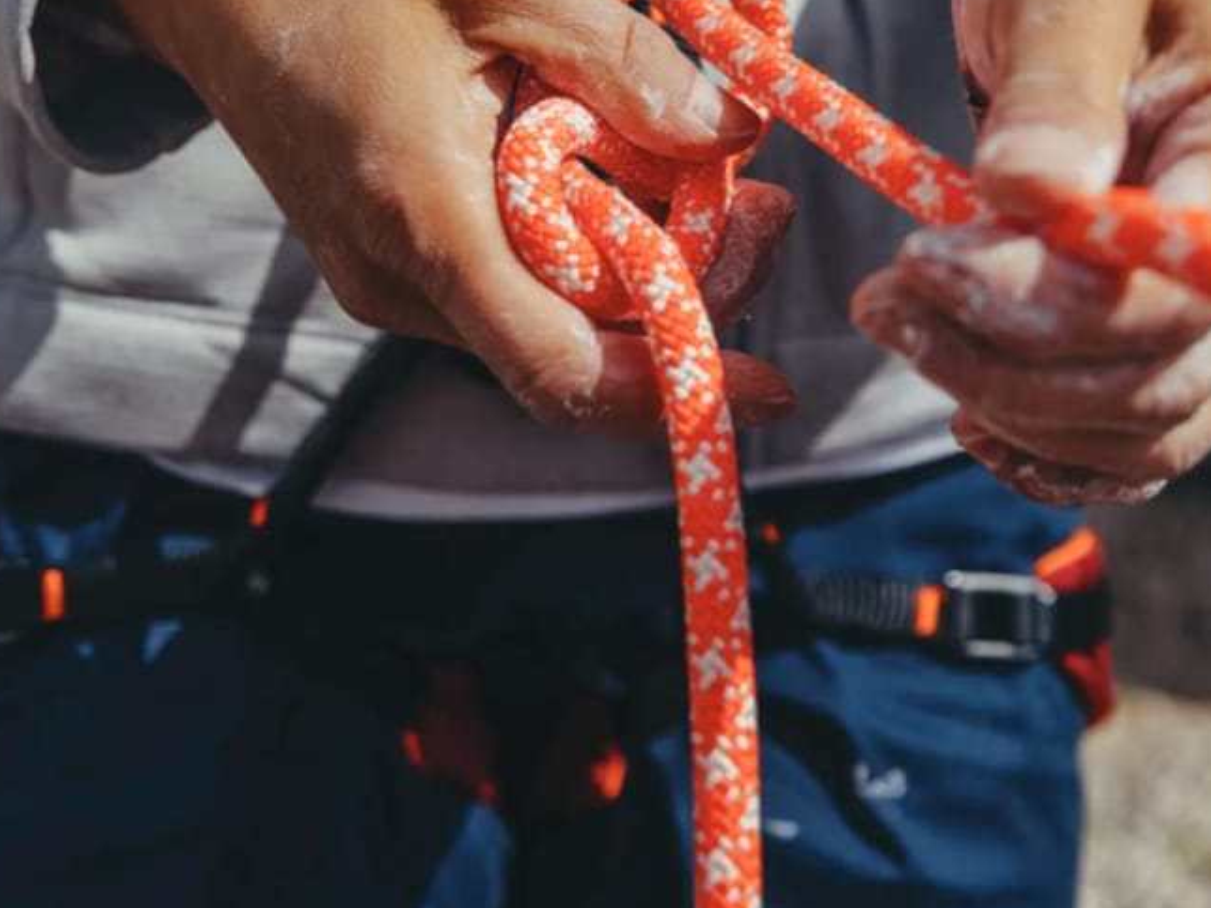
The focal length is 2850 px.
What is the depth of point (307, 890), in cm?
73.0
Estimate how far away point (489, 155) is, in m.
0.596
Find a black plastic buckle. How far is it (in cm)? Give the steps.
Position in the image: (997, 617)
Edge pixels: (941, 611), (1055, 621)
Apparent size = √((1055 − 941)² + (621 − 611)²) = 114 px
True size ≈ 3.1 cm
Depth = focal length × true size / apparent size = 2850 × 3.1 / 114 = 77.5 cm
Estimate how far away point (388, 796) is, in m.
0.741
